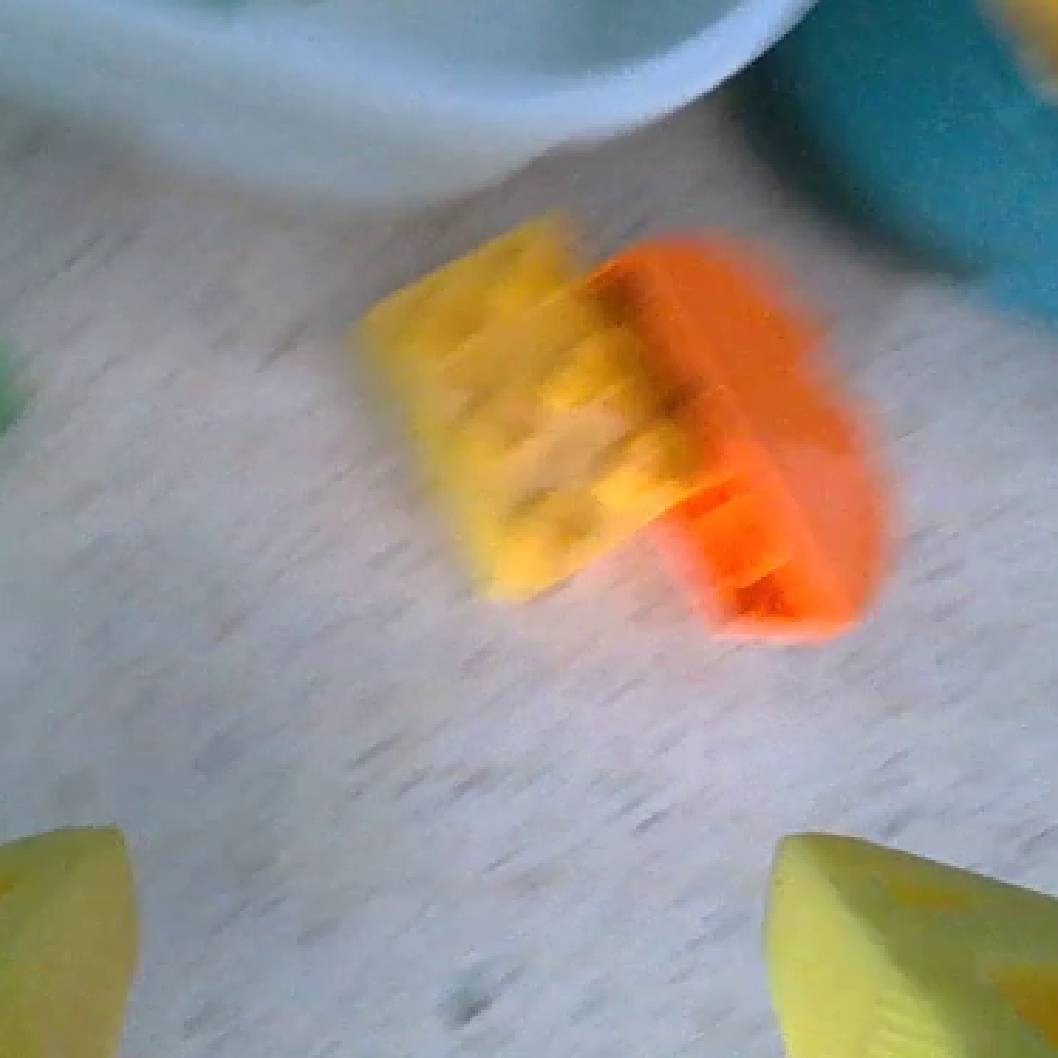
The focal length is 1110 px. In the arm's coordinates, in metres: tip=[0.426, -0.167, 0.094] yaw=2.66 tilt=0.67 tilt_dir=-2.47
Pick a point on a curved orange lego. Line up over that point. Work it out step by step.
Curved orange lego: at (782, 550)
Spot straight below the gripper: (295, 776)
Gap right in the image ≈ 0.064 m
Gap up in the image ≈ 0.033 m
Image right, in the arm's axes = (cos(yaw), sin(yaw)) = (cos(2.66), sin(2.66)) = (-0.886, 0.463)
Image up, in the arm's axes = (-sin(yaw), cos(yaw)) = (-0.463, -0.886)
Move = gap right · image right + gap up · image up = 0.064 · (-0.886, 0.463) + 0.033 · (-0.463, -0.886) = (-0.072, 0.000) m
Target = tip + move = (0.426, -0.167) + (-0.072, 0.000) = (0.354, -0.167) m
Distance to move = √((-0.072)² + 0.000²) = 0.072 m
Already lined up (within 0.02 m)? 0.072 ≥ 0.02, so no
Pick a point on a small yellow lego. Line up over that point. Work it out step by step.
Small yellow lego: at (550, 442)
Spot straight below the gripper: (295, 776)
Gap right in the image ≈ 0.033 m
Gap up in the image ≈ 0.049 m
Image right, in the arm's axes = (cos(yaw), sin(yaw)) = (cos(2.66), sin(2.66)) = (-0.886, 0.463)
Image up, in the arm's axes = (-sin(yaw), cos(yaw)) = (-0.463, -0.886)
Move = gap right · image right + gap up · image up = 0.033 · (-0.886, 0.463) + 0.049 · (-0.463, -0.886) = (-0.052, -0.028) m
Target = tip + move = (0.426, -0.167) + (-0.052, -0.028) = (0.374, -0.195) m
Distance to move = √((-0.052)² + (-0.028)²) = 0.059 m
Already lined up (within 0.02 m)? 0.059 ≥ 0.02, so no
